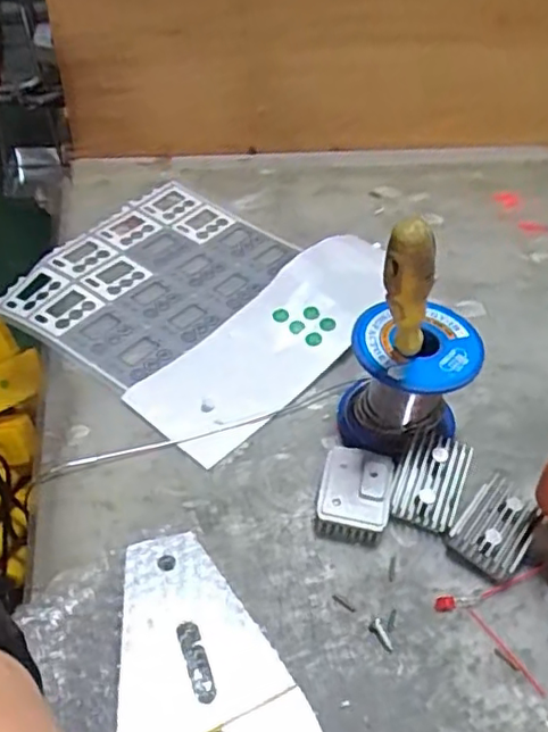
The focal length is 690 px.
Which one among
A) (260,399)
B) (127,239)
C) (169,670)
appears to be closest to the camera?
(169,670)

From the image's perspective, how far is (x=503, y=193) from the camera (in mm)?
550

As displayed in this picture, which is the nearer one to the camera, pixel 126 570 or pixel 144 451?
pixel 126 570

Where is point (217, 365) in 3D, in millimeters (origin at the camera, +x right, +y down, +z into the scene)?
(-32, 0, 397)

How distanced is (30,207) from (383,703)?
1732 millimetres

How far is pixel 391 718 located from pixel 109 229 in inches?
13.82

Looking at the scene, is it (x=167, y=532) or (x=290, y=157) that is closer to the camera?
(x=167, y=532)

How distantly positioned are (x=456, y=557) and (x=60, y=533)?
188mm

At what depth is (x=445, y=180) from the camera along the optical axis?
56.0 centimetres

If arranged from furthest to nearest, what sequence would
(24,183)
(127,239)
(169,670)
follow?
1. (24,183)
2. (127,239)
3. (169,670)

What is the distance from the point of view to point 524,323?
444 mm

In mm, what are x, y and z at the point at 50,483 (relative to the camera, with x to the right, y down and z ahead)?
(-110, 58, 338)

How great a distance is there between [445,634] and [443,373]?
118 mm

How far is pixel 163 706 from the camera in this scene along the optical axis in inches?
9.46

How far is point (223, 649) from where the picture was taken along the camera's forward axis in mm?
259

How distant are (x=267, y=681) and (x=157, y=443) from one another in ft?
0.475

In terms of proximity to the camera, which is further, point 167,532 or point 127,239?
point 127,239

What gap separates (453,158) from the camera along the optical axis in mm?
587

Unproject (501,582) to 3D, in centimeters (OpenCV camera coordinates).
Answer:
(10.5, 10.0, 31.0)

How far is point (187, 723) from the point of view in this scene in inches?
9.34

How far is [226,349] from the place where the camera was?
40.7 cm

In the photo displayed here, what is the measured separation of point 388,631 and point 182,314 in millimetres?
228

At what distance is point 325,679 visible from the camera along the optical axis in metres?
0.277
